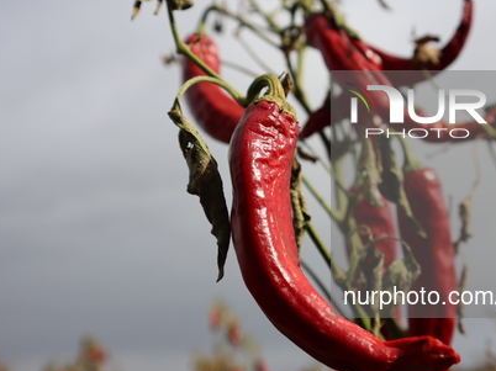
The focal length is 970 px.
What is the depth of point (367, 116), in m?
0.53
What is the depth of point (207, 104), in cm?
57.1
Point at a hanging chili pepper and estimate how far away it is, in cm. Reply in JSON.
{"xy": [281, 258], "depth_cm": 39.0}
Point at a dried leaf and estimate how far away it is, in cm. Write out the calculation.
Pixel: (205, 184)
Edge pixels: (179, 111), (221, 279)
Apparent size = sqrt((221 - 179)^2 + (279 - 111)^2) = 173 px
True size ≈ 7.1 cm
Distance = focal length * true size / apparent size = 970 * 7.1 / 173 = 39.8 cm
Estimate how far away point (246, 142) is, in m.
0.41
